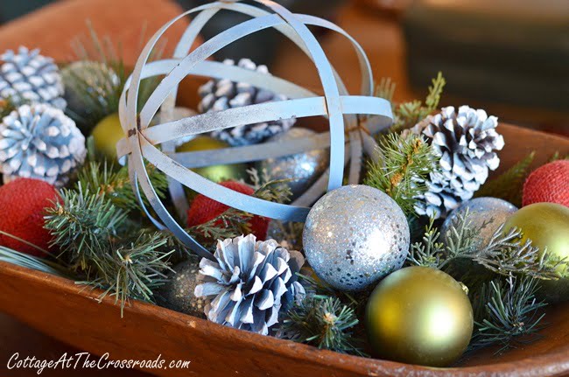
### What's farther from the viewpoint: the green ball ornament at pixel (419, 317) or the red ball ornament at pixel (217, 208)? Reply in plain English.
The red ball ornament sits farther back.

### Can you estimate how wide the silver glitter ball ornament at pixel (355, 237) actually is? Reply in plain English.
Somewhere near 6.7 centimeters.

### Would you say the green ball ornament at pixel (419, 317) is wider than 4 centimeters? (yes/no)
Yes

